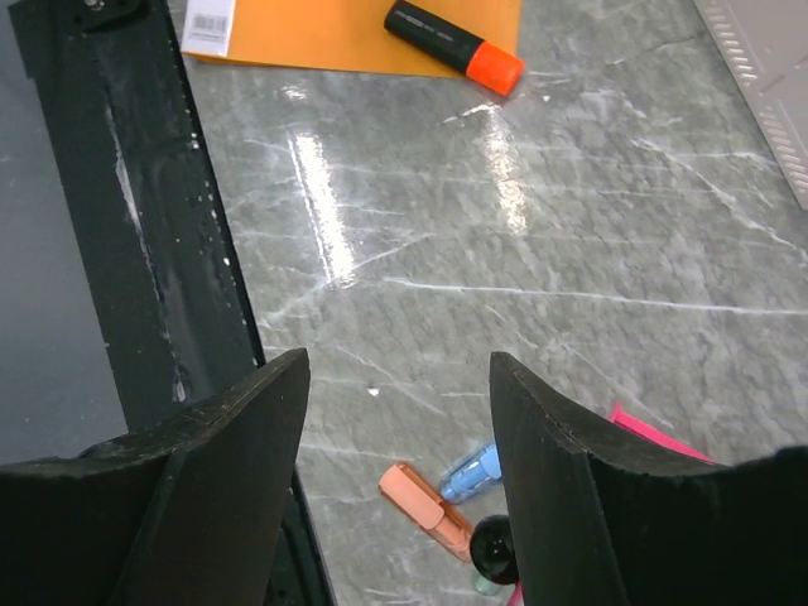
- Find: distance between gripper tips and the highlighter located at (456,47). Answer in inches. A rough figure will do. Just the number.
= 11
- Determine whether the orange folder is positioned to the right of the gripper in the frame.
= No.
- right of the claw: the orange cap located at (495,68)?
= Yes.
